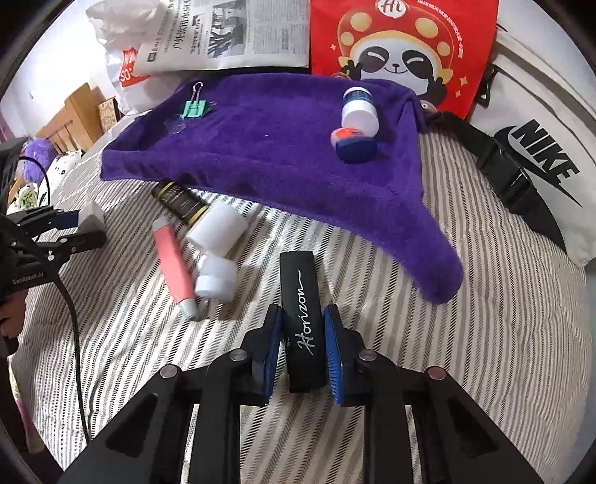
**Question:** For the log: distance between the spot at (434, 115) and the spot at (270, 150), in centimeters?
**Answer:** ~21.1 cm.

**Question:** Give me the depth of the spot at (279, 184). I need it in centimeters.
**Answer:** ~13.9 cm.

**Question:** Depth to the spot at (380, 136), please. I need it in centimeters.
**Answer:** ~20.7 cm.

